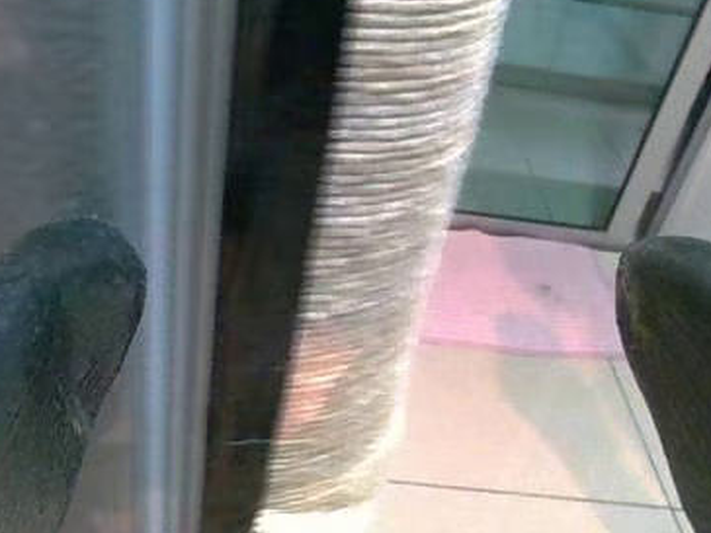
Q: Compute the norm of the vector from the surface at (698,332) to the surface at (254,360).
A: ~2.5 in.
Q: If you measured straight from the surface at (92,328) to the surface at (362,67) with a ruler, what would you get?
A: ~1.7 in.
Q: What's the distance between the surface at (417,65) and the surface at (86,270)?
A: ~1.8 in.
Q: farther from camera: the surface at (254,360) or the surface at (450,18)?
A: The surface at (254,360).
